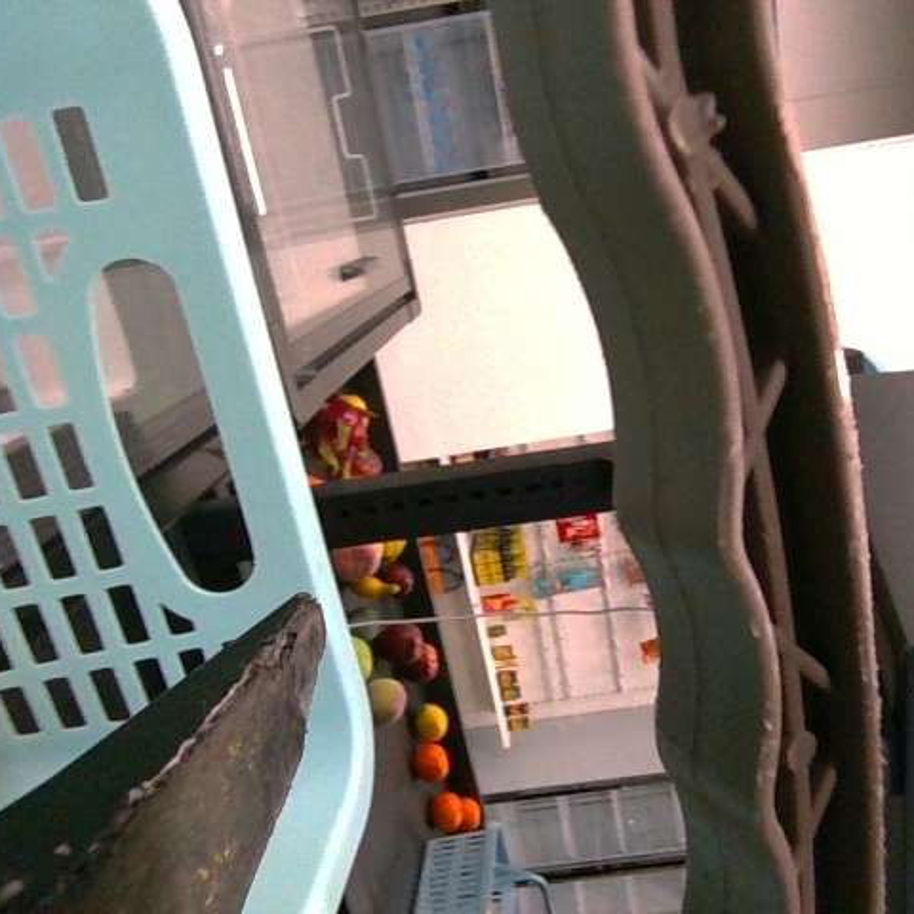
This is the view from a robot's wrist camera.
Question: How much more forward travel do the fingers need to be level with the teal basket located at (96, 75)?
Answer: 151 mm.

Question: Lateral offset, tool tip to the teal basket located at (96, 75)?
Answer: Left 132 mm.

